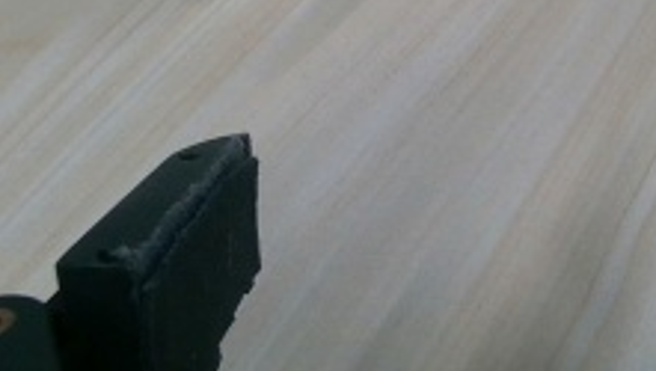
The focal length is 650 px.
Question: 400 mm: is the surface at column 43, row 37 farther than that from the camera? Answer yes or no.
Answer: No.

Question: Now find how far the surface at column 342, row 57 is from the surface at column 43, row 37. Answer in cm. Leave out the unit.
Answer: 8.2

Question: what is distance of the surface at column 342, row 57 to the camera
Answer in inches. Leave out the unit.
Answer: 6.8

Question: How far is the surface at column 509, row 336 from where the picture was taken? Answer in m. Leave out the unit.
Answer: 0.136

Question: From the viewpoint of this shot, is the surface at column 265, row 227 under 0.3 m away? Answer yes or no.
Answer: Yes.

